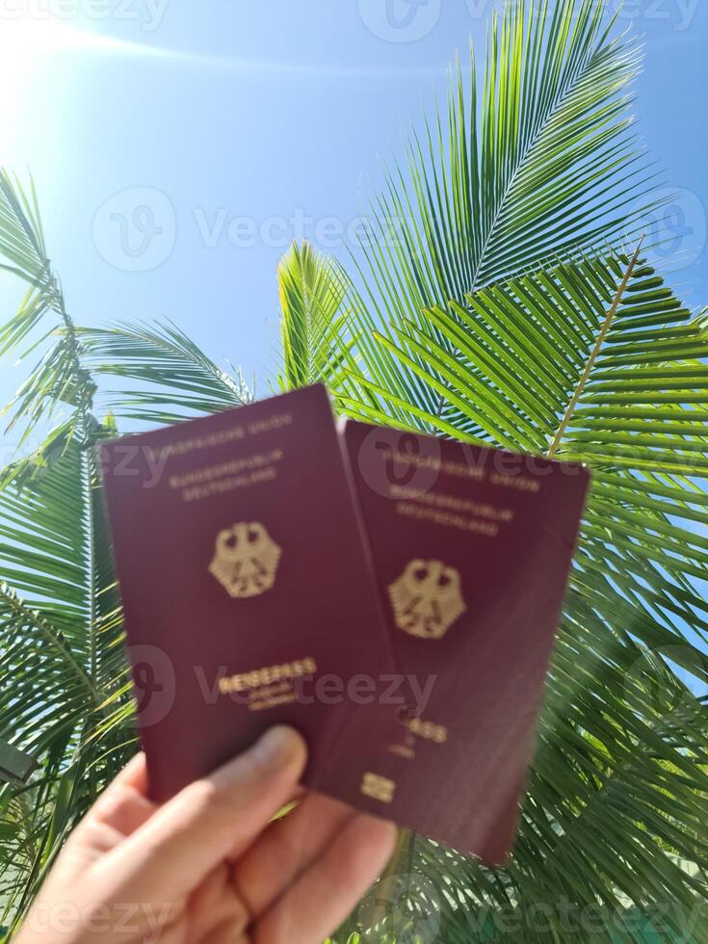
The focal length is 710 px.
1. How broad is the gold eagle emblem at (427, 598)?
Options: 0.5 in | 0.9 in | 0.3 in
0.9 in
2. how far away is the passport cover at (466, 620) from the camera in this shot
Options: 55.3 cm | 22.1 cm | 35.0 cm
22.1 cm
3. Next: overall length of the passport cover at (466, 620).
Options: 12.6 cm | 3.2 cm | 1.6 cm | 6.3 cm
12.6 cm
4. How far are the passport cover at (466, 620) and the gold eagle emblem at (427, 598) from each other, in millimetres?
14 mm.
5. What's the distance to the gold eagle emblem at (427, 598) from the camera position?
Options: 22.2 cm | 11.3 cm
22.2 cm
